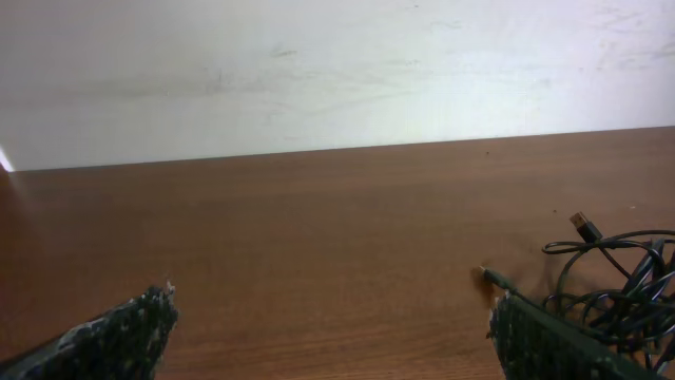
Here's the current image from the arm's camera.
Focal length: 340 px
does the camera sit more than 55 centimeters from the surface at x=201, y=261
No

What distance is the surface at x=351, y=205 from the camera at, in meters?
0.463 meters

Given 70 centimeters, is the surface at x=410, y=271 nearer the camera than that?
Yes

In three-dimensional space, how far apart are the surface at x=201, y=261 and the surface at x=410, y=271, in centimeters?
22.6 centimeters

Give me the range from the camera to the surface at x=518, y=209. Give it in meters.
0.435 meters

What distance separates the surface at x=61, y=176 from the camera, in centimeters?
58.3 centimeters

